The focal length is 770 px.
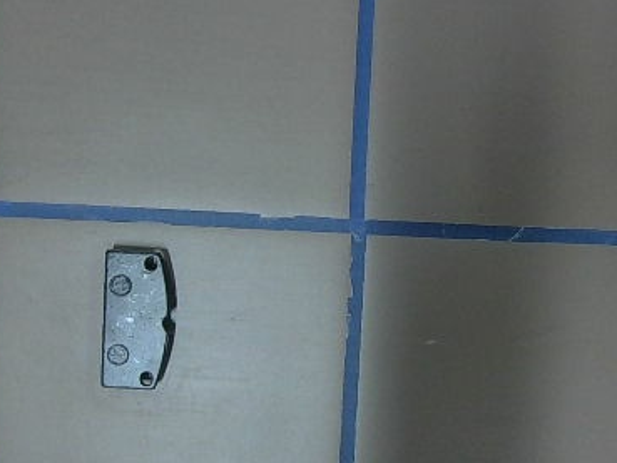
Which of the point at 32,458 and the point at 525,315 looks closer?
the point at 525,315

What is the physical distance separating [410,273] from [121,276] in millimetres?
184

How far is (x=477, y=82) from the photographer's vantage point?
0.484m

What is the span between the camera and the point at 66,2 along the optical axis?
497 mm

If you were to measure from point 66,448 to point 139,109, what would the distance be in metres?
0.228

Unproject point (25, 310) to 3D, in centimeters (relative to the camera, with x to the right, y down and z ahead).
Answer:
(-18.1, 5.1, 52.0)

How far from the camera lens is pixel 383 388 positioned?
0.510m

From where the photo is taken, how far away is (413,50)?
1.590 ft

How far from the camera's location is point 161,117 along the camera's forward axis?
50.1 centimetres

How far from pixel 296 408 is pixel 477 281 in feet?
0.478

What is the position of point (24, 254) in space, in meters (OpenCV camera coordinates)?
(-0.181, 0.015, 0.516)

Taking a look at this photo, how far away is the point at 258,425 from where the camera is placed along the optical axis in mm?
518

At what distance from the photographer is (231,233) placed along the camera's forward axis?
50.6 cm

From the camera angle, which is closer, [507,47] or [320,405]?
[507,47]

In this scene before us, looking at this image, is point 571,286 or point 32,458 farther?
point 32,458

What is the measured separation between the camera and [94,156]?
506 millimetres

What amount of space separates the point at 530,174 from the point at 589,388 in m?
0.148

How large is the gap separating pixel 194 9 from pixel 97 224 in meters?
0.150

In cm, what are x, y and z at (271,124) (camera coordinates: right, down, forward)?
(-2.3, -6.8, 49.6)

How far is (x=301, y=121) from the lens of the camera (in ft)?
1.623

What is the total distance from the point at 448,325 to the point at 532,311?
0.183 feet
